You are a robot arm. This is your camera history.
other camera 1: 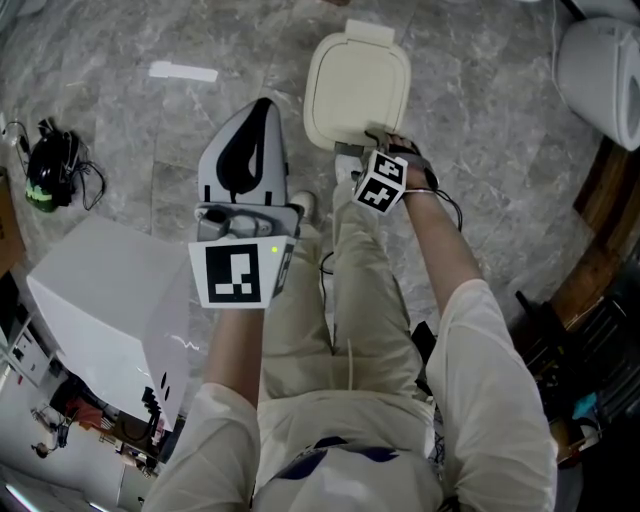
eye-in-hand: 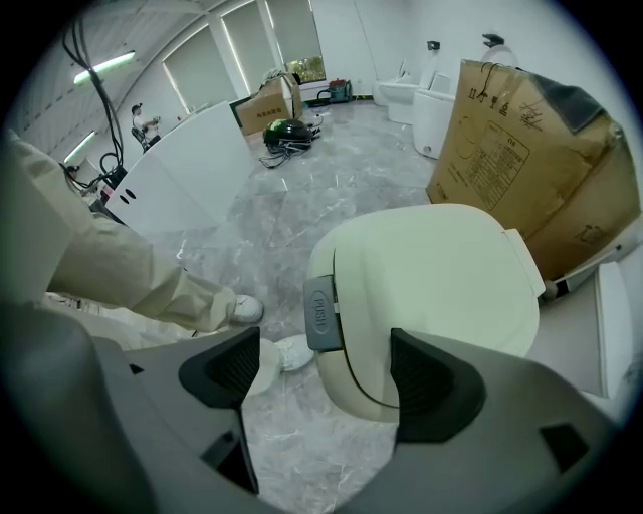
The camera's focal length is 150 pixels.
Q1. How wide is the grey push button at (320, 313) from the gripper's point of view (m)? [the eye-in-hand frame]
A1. 0.028 m wide.

